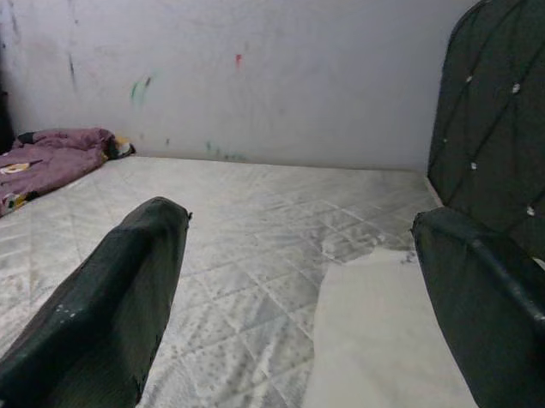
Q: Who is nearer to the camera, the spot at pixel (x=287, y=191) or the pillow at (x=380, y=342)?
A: I'd say the pillow at (x=380, y=342).
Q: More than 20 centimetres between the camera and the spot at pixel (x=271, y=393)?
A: Yes.
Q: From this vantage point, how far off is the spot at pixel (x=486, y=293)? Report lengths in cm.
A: About 7 centimetres.
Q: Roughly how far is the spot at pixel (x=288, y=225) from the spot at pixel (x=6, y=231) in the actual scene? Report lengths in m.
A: ~0.72 metres
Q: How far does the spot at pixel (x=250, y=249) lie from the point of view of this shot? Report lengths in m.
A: 0.79 metres, roughly.
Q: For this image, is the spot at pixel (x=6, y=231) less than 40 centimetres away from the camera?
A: No.
